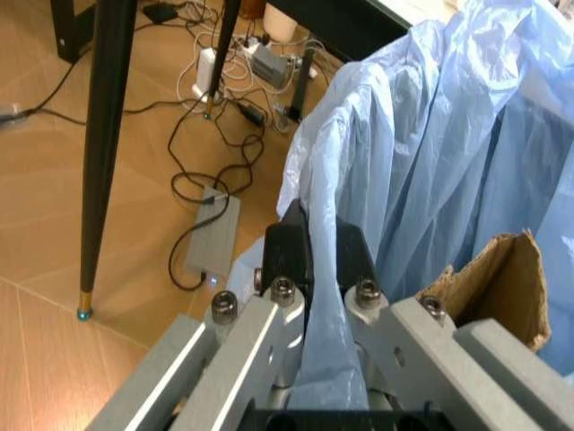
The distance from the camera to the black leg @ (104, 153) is 0.456 meters.
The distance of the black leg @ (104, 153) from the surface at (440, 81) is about 0.477 meters.
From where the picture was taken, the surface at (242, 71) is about 1.512 meters away.
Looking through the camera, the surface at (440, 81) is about 0.155 meters away.
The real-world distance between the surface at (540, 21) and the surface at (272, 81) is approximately 1.485 meters.
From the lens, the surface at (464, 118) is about 0.158 meters away.
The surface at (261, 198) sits 1.134 meters from the camera.
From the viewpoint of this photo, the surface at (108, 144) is 0.450 meters away.
